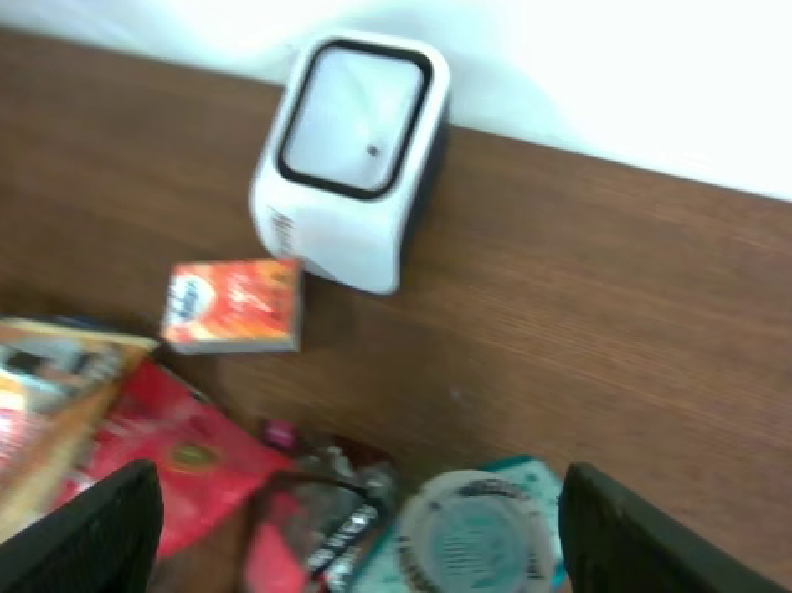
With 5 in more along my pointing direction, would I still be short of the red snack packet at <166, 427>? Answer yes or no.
Yes.

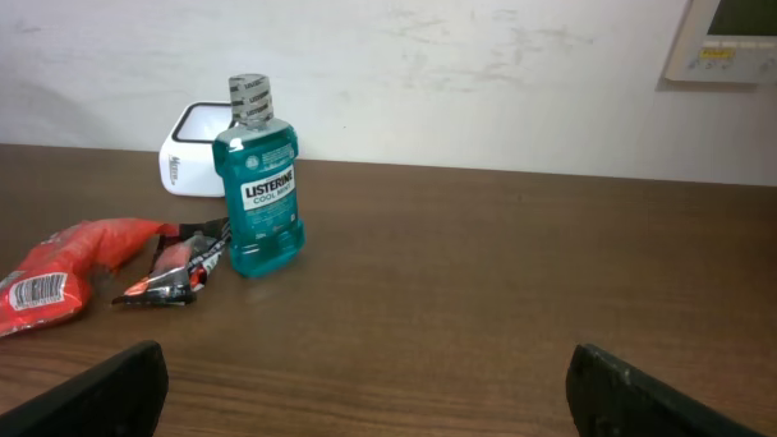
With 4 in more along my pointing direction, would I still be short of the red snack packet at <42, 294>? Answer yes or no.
Yes.

